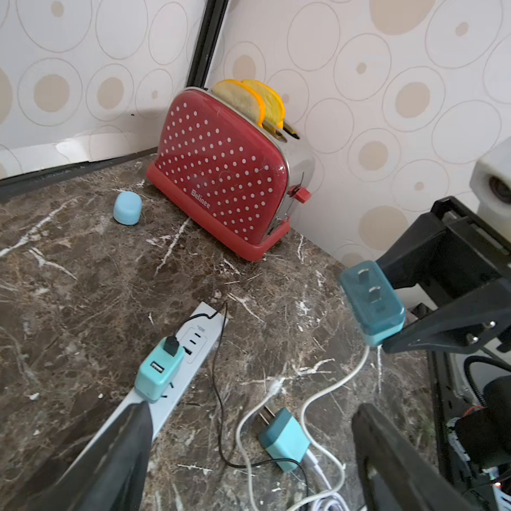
(1) The teal charger at (160,364), left or right of the fingertips, and how much? I need it in mm. Reply in plain English.
Solution: 79 millimetres to the left to line up with the teal charger at (160,364).
(2) How distant is the white power strip from the gripper fingertips? I need it in mm. Reply in plain English.
Solution: It measures 263 millimetres.
(3) How far in the gripper's pointing direction does the teal charger at (160,364) lie beyond the fingertips? I need it in mm. Reply in plain English.
Solution: Estimated 125 millimetres.
